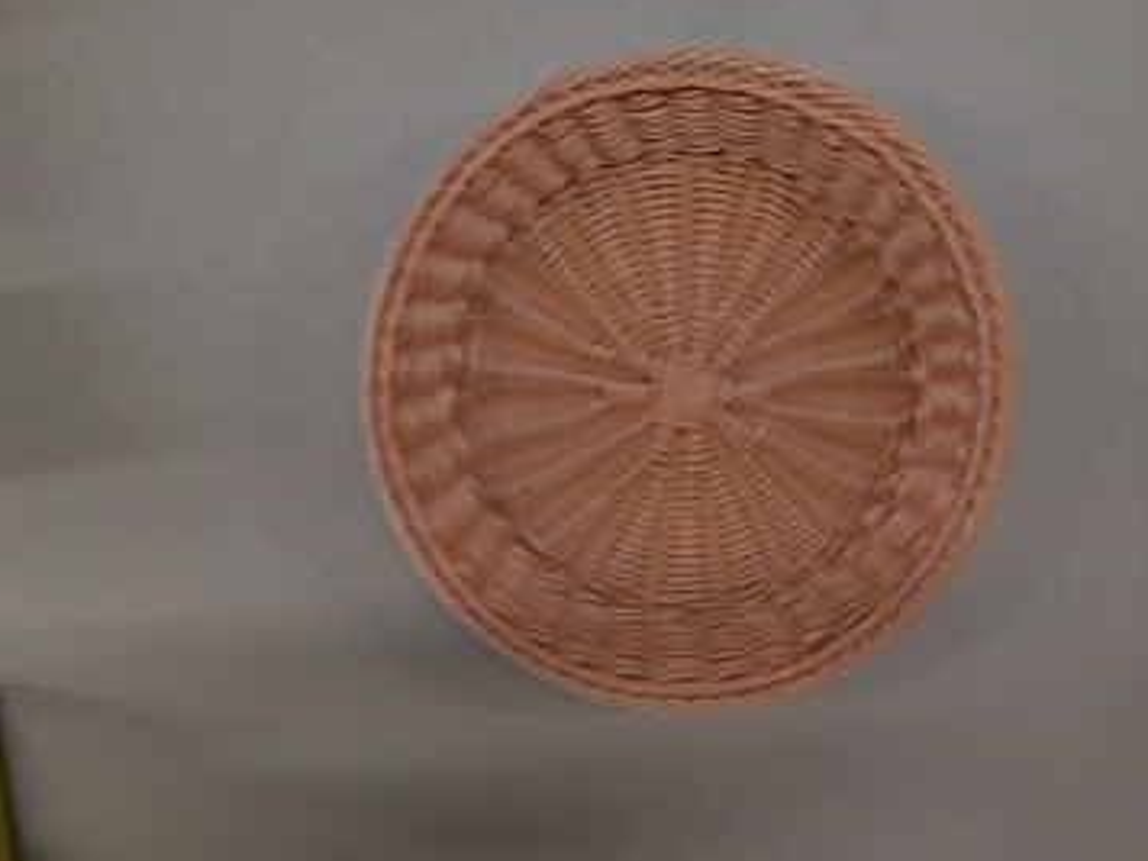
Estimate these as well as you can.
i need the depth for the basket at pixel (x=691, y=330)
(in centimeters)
about 60.0 centimeters

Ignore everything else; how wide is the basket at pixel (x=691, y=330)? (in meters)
about 0.289 meters

